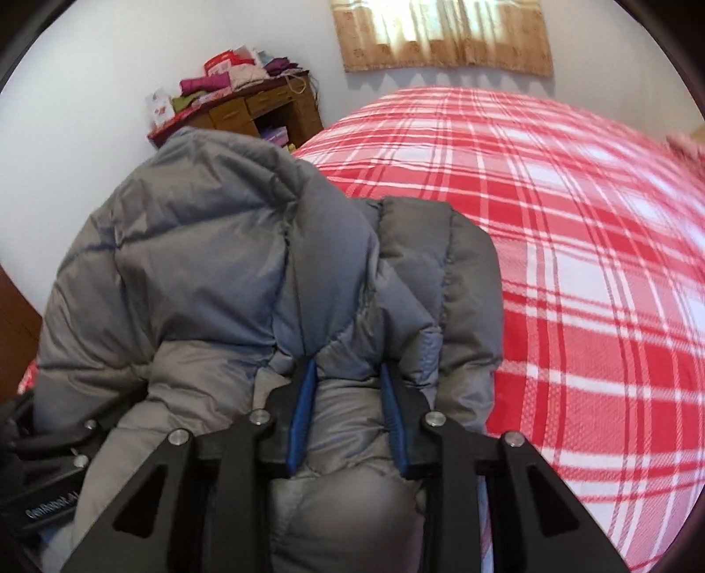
Operator: How far does the camera sit from the surface at (265, 265)? Report lengths in metres.
Robot: about 0.110 meters
Operator: Tell me the depth offset from the surface at (171, 468) to the surface at (339, 80). Report lengths in metres.
Robot: about 1.641 meters
Operator: Seen from the camera, which is farther off, the surface at (243, 450) or the surface at (172, 230)?
Robot: the surface at (172, 230)
Operator: Tell me the distance from the viewpoint to the surface at (212, 279). Report lengths in metres.
Robot: about 0.107 meters
Operator: camera to the surface at (343, 286) distance pls
Report lengths in metres.
Robot: about 0.105 meters
Operator: Judging from the image, how far is the surface at (243, 450) from the surface at (172, 230)? Report lengths in metres.
Robot: about 0.109 meters
